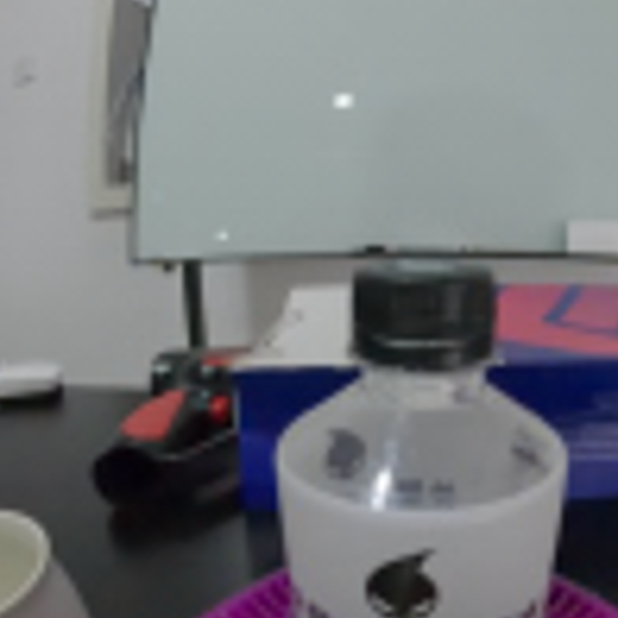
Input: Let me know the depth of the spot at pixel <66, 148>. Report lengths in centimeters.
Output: Roughly 135.2 cm from the viewpoint.
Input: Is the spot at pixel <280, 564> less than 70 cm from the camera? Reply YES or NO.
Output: YES
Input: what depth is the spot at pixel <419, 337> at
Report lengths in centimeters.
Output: Around 9.9 cm.
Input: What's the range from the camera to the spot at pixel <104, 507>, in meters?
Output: 0.366 m, roughly.
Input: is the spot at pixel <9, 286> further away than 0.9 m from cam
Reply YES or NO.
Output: YES
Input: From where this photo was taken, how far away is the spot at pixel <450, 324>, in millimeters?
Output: About 99 mm from the camera.
